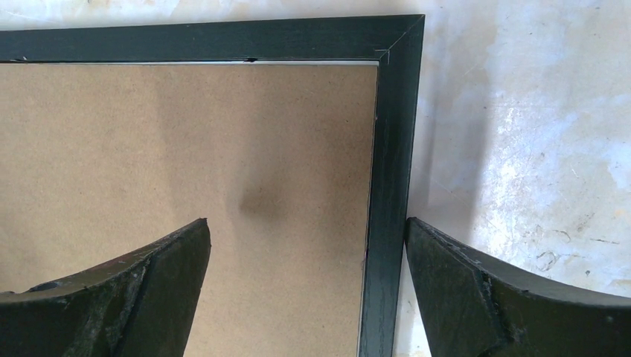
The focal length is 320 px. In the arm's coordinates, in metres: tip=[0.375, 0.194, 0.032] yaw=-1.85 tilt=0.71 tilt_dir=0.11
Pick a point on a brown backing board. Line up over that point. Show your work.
Brown backing board: pixel (145, 146)
Going straight down, the gripper lands at: (314, 217)
Error right in the picture ≈ -0.098 m
Error up in the picture ≈ 0.031 m
Picture right, in the arm's axes = (cos(yaw), sin(yaw)) = (cos(-1.85), sin(-1.85)) = (-0.276, -0.961)
Picture up, in the arm's axes = (-sin(yaw), cos(yaw)) = (0.961, -0.276)
Move = error right · picture right + error up · picture up = -0.098 · (-0.276, -0.961) + 0.031 · (0.961, -0.276) = (0.057, 0.086) m
Target = tip + move = (0.375, 0.194) + (0.057, 0.086) = (0.432, 0.280) m
Length of the move = √(0.057² + 0.086²) = 0.103 m
Lined up before the move (within 0.02 m)? 0.103 ≥ 0.02, so no
